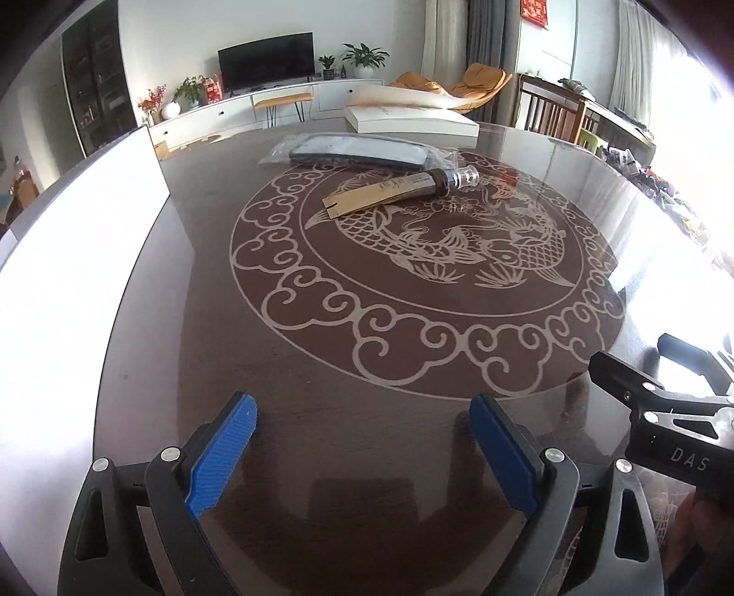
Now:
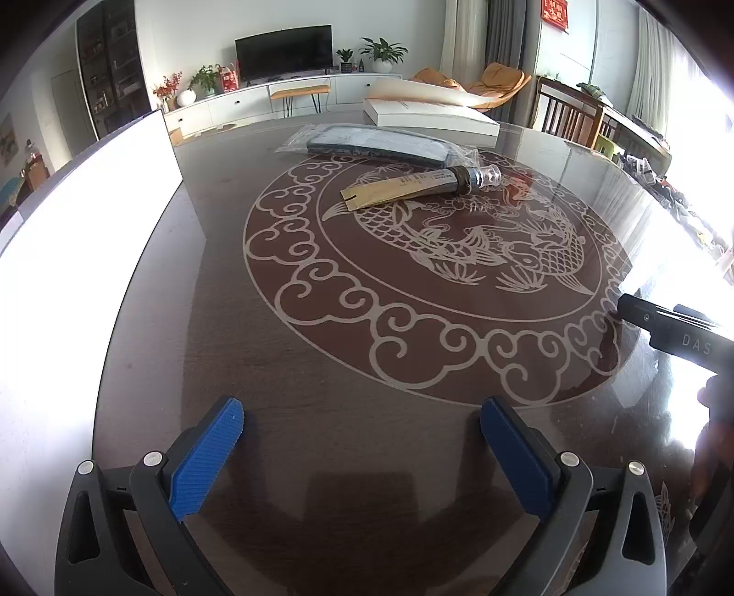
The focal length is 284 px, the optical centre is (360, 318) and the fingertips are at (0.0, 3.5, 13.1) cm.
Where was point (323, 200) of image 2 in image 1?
[305, 209]
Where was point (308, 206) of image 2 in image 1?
[291, 215]
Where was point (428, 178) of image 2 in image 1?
[406, 182]
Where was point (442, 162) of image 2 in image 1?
[421, 166]
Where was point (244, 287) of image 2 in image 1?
[232, 296]
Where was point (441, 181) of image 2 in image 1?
[419, 185]
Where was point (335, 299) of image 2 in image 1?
[319, 303]
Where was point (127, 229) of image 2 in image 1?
[118, 245]
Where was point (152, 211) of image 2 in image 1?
[142, 227]
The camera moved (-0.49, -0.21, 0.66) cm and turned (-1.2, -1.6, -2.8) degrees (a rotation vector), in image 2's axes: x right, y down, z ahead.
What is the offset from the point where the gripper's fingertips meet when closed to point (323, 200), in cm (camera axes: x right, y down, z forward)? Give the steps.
Same point in image 1: (305, 209)
Lens distortion: small
With the camera's turn undone = (305, 209) rotated by (1.2, 1.6, 2.8) degrees = (318, 200)
Disparity in x = 318 − 323 = -5 px, too small to triangulate
Depth ≈ 21.3 cm
Right of the camera ≈ -3.0 cm
Down from the camera ≈ -9.5 cm
Offset = (right, down, depth) − fingertips = (-3.0, -9.5, 21.3) − (0.0, 3.5, 13.1) = (-3.0, -13.0, 8.2) cm
Is that point where the fingertips would close? no
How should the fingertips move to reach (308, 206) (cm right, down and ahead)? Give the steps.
Same point in image 1: (291, 215)
Lens distortion: small
With the camera's turn undone = (291, 215) rotated by (1.2, 1.6, 2.8) degrees = (304, 206)
Disparity in x = 304 − 308 = -4 px, too small to triangulate
Depth ≈ 20.8 cm
Right of the camera ≈ -4.1 cm
Down from the camera ≈ -8.8 cm
Offset = (right, down, depth) − fingertips = (-4.1, -8.8, 20.8) − (0.0, 3.5, 13.1) = (-4.1, -12.3, 7.7) cm
Is that point where the fingertips would close? no
